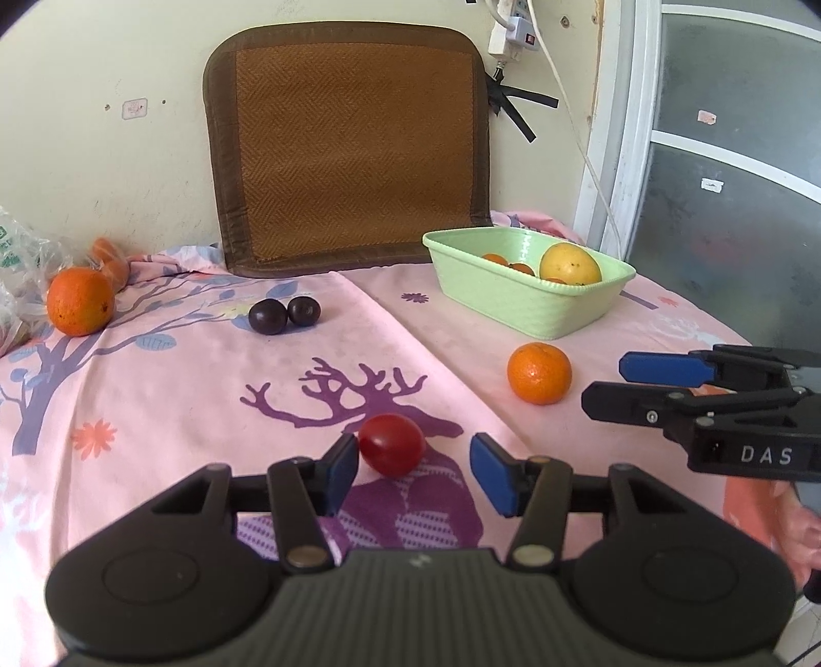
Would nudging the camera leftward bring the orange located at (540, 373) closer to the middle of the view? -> no
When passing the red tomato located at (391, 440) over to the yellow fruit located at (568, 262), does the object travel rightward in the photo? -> yes
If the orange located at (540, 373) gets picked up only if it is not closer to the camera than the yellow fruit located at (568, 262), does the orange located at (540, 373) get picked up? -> no
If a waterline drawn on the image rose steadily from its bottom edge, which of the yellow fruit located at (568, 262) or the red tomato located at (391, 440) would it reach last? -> the yellow fruit
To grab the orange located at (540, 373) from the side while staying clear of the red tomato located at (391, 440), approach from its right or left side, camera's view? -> right
